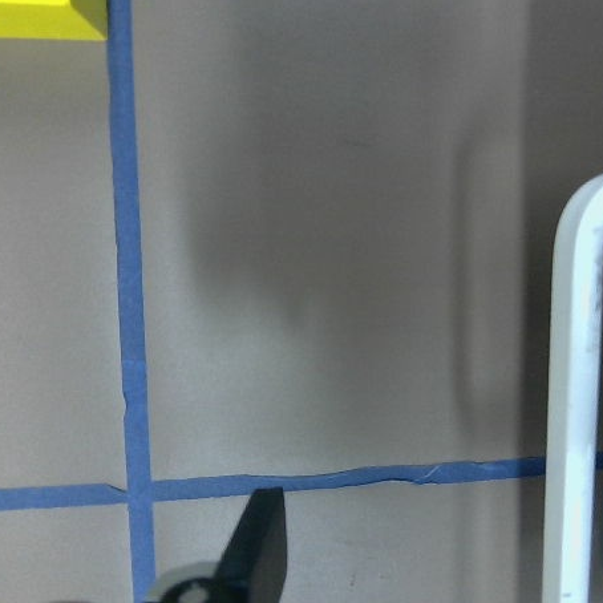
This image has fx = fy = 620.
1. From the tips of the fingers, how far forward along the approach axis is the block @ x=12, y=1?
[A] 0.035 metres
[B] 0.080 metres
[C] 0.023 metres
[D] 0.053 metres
D
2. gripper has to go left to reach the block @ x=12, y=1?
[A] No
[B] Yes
B
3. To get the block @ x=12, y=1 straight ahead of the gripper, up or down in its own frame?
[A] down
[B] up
B
